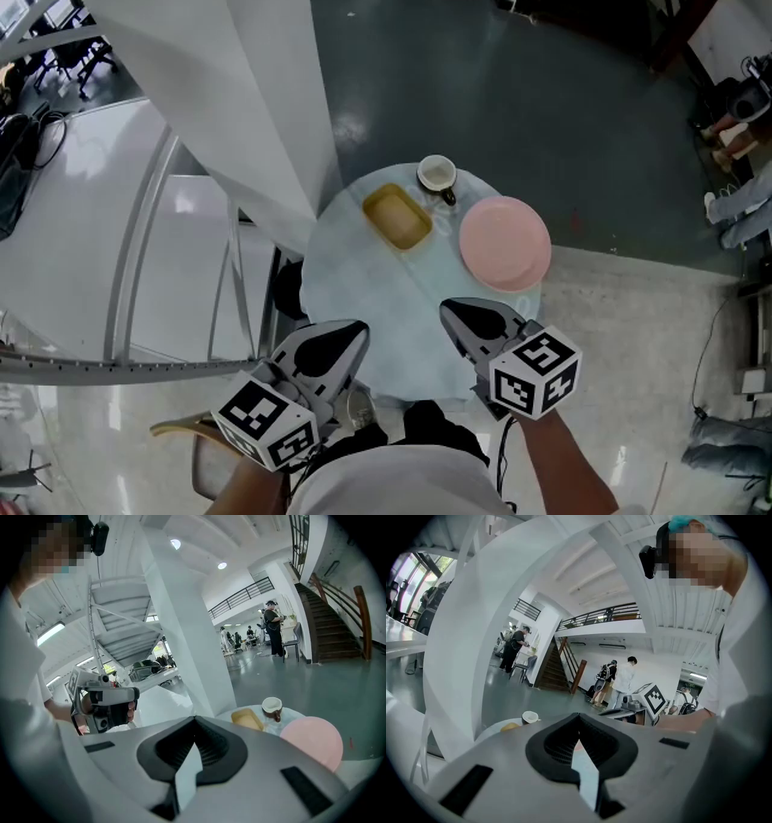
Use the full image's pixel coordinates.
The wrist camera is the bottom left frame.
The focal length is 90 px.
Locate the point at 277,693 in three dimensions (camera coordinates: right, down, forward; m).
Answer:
(1.245, 0.357, 1.052)

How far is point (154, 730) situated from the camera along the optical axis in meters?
0.07

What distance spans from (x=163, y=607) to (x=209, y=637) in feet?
1.08

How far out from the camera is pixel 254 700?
1.17 meters

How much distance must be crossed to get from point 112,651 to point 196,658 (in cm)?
88.2

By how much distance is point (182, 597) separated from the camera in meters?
0.42

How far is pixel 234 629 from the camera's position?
16.166 feet

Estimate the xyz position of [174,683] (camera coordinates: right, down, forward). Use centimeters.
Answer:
(-69.7, 48.8, 317.6)

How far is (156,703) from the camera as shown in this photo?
124.5cm

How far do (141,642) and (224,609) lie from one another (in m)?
5.82

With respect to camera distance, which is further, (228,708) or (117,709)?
(228,708)

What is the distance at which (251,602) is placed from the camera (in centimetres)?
385.0

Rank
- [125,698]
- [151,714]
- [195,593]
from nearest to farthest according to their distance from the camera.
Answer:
[125,698] → [195,593] → [151,714]

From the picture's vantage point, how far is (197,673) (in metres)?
0.47

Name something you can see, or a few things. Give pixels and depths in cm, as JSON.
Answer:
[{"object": "tray", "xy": [247, 720], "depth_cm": 39.0}]

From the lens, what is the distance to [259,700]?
1.13 meters

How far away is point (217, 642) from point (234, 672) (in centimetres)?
209.5

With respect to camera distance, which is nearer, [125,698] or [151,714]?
[125,698]
